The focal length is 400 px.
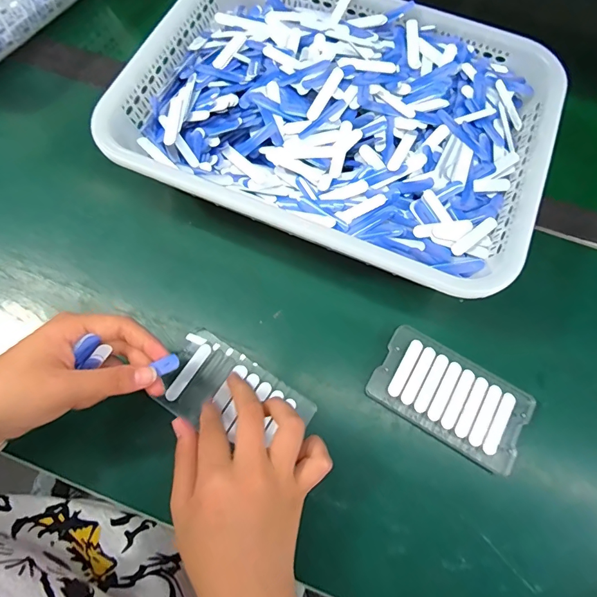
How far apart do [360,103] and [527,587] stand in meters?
0.396

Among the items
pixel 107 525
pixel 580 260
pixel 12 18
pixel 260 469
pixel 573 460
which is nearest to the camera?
pixel 260 469

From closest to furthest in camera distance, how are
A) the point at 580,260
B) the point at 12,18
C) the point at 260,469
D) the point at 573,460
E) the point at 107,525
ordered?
the point at 260,469 < the point at 107,525 < the point at 573,460 < the point at 580,260 < the point at 12,18

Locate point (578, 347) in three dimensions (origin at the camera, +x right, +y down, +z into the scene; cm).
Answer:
(24.9, 4.2, 35.1)

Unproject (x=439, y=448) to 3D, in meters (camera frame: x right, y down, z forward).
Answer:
(0.112, 0.117, 0.323)

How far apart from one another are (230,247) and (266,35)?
0.214 m

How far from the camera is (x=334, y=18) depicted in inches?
14.73

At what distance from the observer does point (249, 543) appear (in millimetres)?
253

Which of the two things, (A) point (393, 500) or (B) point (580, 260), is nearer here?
(A) point (393, 500)

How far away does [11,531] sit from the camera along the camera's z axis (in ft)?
0.824

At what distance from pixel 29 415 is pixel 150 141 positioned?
0.763ft

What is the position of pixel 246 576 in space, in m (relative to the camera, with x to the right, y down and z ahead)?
(-0.030, 0.162, 0.251)

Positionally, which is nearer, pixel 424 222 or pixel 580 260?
pixel 424 222

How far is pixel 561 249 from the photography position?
373 millimetres

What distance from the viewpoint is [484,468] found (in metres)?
0.318

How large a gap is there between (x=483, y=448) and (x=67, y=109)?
0.512 metres

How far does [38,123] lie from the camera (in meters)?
0.415

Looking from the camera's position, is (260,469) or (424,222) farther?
(424,222)

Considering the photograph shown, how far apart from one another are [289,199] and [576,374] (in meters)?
0.292

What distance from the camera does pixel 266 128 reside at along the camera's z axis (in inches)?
13.43

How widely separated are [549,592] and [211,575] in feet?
0.793

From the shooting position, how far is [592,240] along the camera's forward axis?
0.373m

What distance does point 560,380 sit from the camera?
13.43 inches
